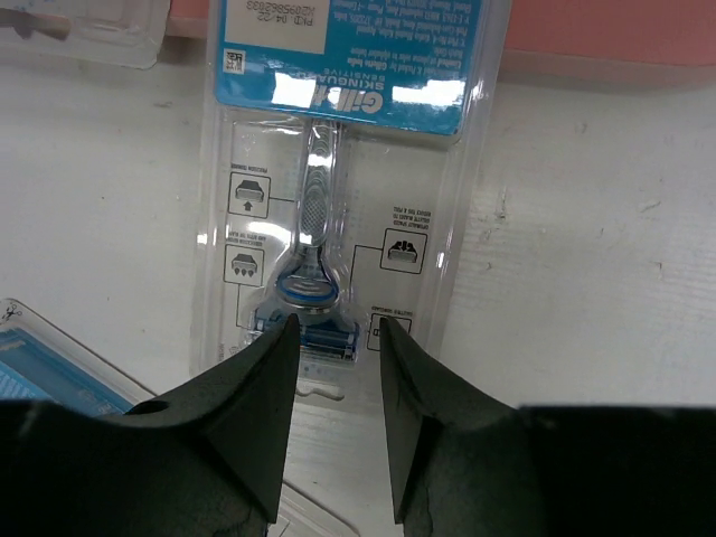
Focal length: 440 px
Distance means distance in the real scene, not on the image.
How far is pixel column 625, row 20 located from pixel column 111, row 310? A rough figure will do.
231 millimeters
Is the camera more than 420 millimeters away from pixel column 163, row 139? (yes/no)
no
What distance separates pixel column 694, row 236 from the camera? A rough figure will do.
176 millimeters
Depth to pixel column 111, row 310, please. A rough figure will do.
197 millimeters
Give the depth of pixel column 625, row 20 relative to the camera. A rough figure will do.
146 millimeters
